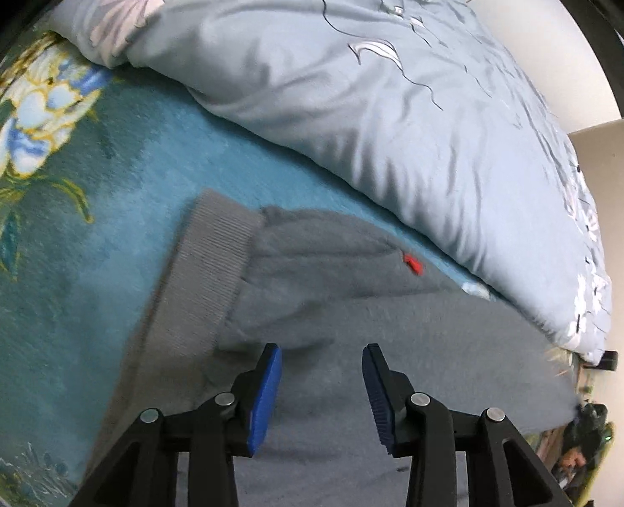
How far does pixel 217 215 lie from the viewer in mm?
153

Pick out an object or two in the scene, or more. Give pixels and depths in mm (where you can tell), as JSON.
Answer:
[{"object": "ribbed hem", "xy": [214, 272], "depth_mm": 149}, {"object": "small red tag", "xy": [412, 264]}, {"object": "pale blue flowered duvet", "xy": [378, 95]}, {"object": "grey sweatshirt", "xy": [349, 314], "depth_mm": 174}, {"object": "teal flowered bedspread", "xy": [103, 221], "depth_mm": 132}]

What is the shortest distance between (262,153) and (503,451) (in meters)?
0.212

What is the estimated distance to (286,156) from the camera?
0.624ft

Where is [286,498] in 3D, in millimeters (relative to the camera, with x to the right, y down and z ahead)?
(-20, 178, 127)

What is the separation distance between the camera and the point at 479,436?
5.2cm

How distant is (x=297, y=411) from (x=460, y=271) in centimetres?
20.9

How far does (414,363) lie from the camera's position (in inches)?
7.13

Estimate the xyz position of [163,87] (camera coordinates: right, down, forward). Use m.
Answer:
(-0.123, -0.141, 0.158)

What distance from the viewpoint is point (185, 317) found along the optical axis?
0.140m

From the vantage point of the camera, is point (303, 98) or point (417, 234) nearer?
point (303, 98)

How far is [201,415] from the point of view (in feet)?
0.202

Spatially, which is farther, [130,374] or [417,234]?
[417,234]

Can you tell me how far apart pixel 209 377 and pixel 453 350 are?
201mm

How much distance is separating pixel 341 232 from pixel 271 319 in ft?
0.248

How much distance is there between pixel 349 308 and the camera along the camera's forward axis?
17.6cm

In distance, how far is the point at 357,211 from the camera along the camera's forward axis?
0.203 m
